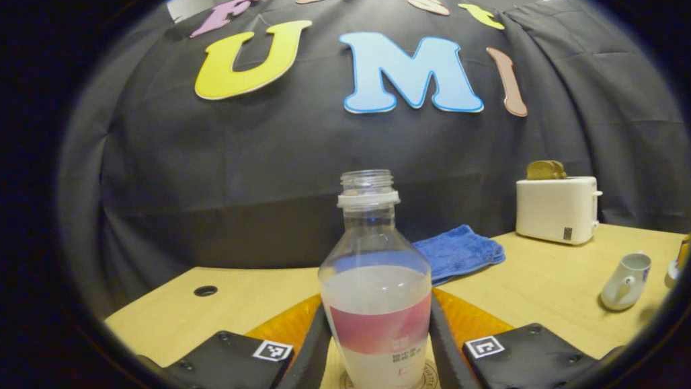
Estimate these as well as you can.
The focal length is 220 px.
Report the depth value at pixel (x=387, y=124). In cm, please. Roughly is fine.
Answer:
39 cm.
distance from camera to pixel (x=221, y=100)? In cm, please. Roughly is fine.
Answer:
39 cm.
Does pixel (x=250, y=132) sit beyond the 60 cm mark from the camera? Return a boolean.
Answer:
False
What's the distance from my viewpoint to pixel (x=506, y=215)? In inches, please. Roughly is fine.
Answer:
16 in.
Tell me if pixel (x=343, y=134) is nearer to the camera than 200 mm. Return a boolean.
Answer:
False
